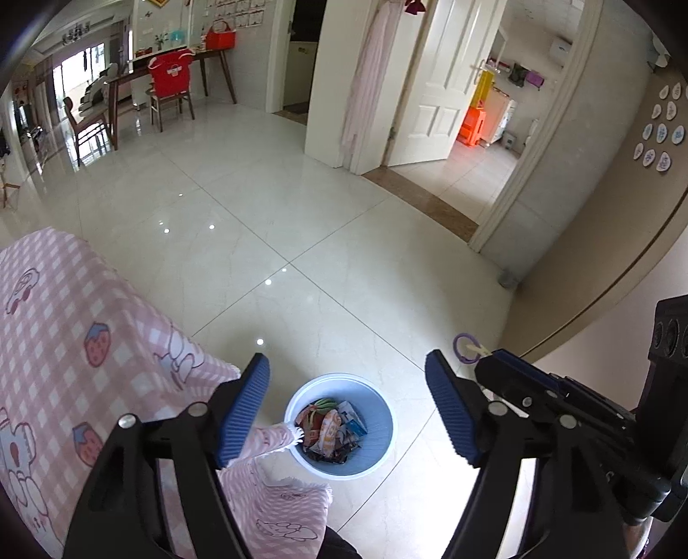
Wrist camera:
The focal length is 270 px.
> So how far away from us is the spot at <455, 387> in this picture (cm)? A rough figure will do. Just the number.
9
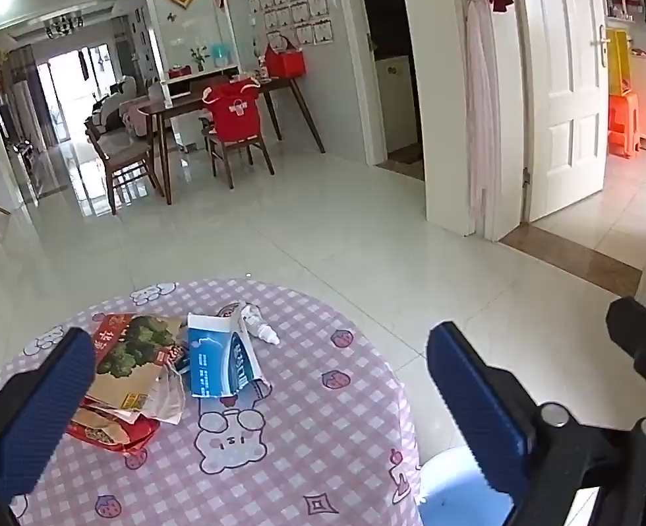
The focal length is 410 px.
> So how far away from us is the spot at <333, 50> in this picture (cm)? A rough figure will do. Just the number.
272
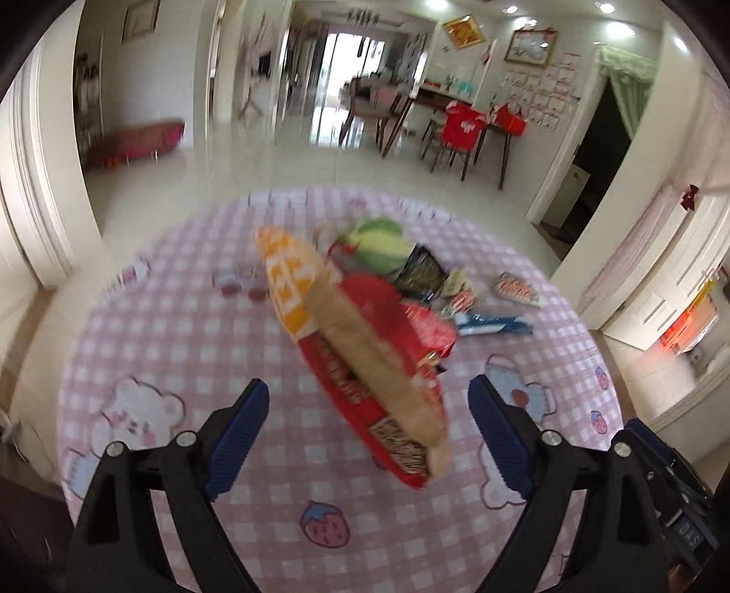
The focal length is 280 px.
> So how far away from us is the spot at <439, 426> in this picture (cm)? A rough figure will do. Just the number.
10
